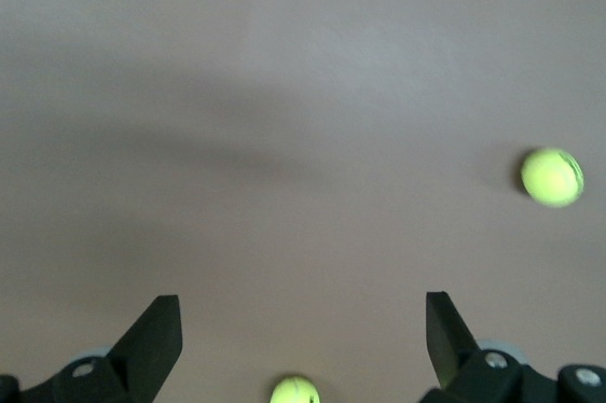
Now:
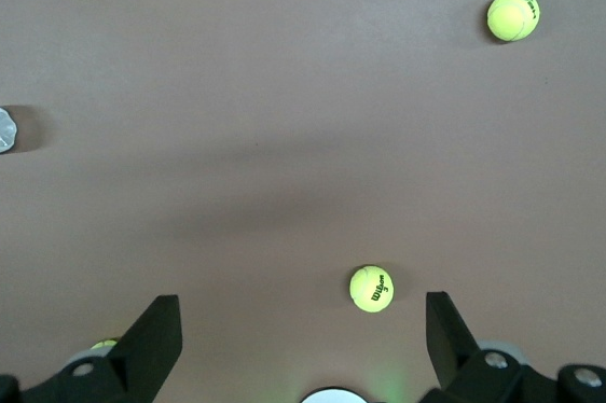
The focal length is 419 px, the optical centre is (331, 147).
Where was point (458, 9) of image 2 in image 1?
[497, 143]
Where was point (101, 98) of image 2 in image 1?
[52, 88]
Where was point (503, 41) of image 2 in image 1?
[527, 192]
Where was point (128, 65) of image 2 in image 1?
[102, 62]
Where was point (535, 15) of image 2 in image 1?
[578, 193]
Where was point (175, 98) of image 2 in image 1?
[145, 122]
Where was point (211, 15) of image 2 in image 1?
[226, 45]
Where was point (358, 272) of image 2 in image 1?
[286, 382]
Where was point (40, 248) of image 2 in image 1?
out of view
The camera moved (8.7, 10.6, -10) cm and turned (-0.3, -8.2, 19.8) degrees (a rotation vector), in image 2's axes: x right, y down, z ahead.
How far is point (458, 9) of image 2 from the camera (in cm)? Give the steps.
In image 1: (497, 143)
Lens distortion: small
With the camera's turn undone = (497, 143) rotated by (0.3, 8.2, -19.8) degrees = (557, 70)
Disparity in x = 557 - 458 = 99 px
Pixels from centre = 557 - 331 = 226 px
Depth = (focal length * move right - pixels from centre * move ahead) / disparity = (419 * 8.7 - 226 * (-10)) / 99 = (3645.3 - (-2260)) / 99 = 5905.3 / 99 = 59.6 cm
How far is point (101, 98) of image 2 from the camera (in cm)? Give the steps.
In image 1: (52, 88)
Lens distortion: small
With the camera's turn undone = (52, 88) rotated by (0.3, 8.2, -19.8) degrees = (127, 171)
Disparity in y = 171 - 98 = 73 px
Pixels from centre = 171 - 147 = 24 px
Depth = (focal length * move down - pixels from centre * move ahead) / disparity = (419 * 10.6 - 24 * (-10)) / 73 = (4441.4 - (-240)) / 73 = 4681.4 / 73 = 64.1 cm
